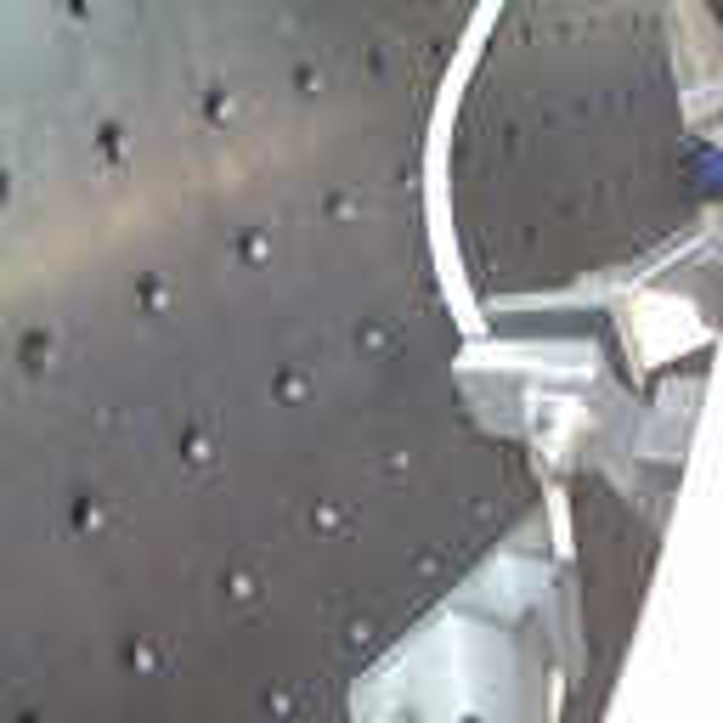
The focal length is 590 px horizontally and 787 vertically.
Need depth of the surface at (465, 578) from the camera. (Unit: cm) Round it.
16 cm

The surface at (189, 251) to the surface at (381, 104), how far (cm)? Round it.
6 cm

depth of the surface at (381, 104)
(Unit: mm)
147 mm

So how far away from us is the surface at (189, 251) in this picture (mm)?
116 mm

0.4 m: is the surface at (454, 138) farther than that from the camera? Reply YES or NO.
NO

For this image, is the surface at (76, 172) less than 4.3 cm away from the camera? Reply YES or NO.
NO

